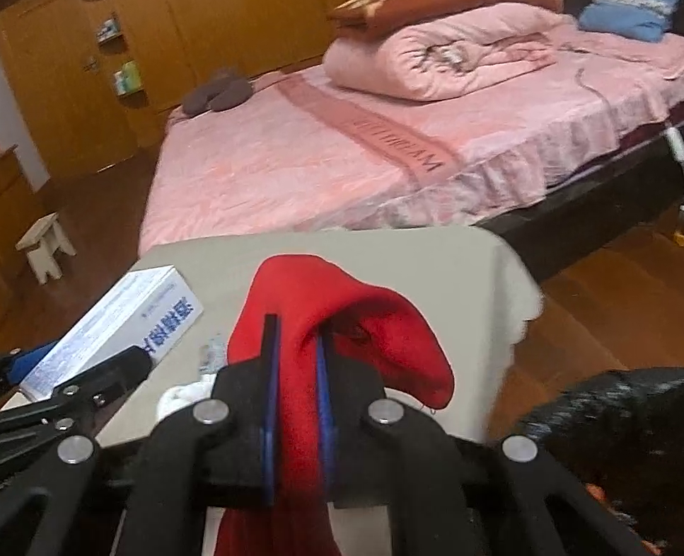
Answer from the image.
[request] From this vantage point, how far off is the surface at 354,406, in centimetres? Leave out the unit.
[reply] 9.1
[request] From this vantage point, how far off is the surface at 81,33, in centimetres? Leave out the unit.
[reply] 274.4
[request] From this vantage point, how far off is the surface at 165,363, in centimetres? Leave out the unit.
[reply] 47.2
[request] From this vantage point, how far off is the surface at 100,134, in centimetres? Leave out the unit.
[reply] 327.0
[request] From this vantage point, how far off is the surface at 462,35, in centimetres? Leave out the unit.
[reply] 107.1
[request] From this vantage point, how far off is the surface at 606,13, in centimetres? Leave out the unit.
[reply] 119.5
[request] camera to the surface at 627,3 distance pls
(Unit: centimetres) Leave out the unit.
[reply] 110.9
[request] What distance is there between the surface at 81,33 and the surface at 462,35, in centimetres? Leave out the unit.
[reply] 333.4
